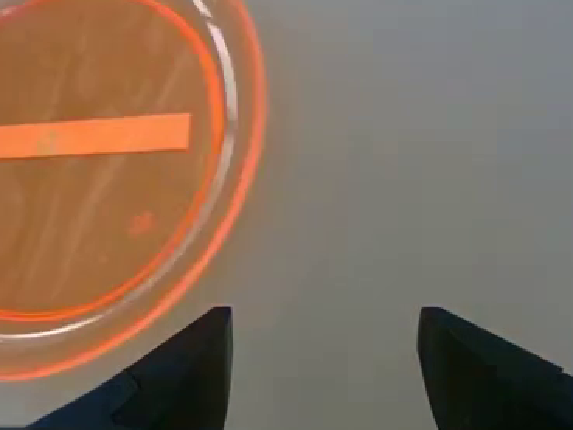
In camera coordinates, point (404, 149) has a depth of 15 cm.
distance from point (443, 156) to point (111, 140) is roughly 11 cm
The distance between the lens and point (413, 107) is 15 cm.
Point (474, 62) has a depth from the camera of 15 cm.
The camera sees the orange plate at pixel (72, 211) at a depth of 17 cm.
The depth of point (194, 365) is 7 cm.
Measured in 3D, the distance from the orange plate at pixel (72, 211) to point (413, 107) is 11 cm.
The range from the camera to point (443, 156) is 15 cm.
